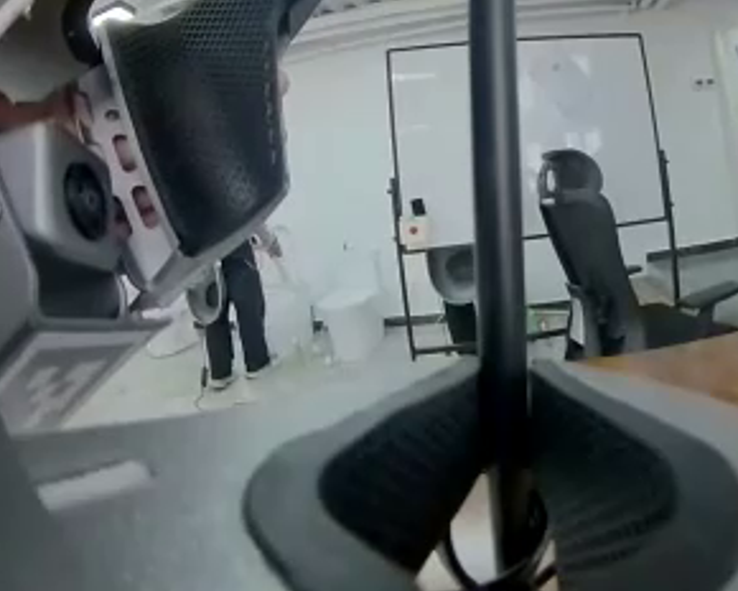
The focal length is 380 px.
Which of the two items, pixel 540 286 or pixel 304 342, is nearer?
pixel 540 286

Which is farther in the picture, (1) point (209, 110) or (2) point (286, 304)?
(2) point (286, 304)

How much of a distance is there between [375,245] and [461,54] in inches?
80.65

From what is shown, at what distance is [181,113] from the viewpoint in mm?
118

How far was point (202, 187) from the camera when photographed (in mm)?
124

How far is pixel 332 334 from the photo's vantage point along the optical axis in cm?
297.3

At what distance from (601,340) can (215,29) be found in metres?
1.328

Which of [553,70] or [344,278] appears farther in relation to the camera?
[344,278]

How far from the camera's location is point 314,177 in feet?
11.114

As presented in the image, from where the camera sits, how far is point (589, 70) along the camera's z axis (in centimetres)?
127.4

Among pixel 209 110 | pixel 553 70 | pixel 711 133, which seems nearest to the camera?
pixel 209 110

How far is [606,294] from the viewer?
1083 mm

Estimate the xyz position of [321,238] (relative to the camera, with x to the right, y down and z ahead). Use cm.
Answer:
(-41.8, -48.5, 348.5)

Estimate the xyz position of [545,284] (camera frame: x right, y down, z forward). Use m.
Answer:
(1.359, -0.039, 2.844)

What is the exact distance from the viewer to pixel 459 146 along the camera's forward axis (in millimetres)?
1506

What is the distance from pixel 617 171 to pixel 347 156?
7.811 feet

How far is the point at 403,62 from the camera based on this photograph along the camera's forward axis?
1486 millimetres

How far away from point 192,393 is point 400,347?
1.510m

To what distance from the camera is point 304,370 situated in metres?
2.970

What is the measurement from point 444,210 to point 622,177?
812 mm

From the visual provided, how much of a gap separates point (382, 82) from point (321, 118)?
63.2cm

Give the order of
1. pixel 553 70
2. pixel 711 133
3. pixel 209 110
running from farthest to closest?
pixel 711 133
pixel 553 70
pixel 209 110

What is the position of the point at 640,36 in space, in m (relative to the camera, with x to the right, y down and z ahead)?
(1.173, -1.132, 1.154)
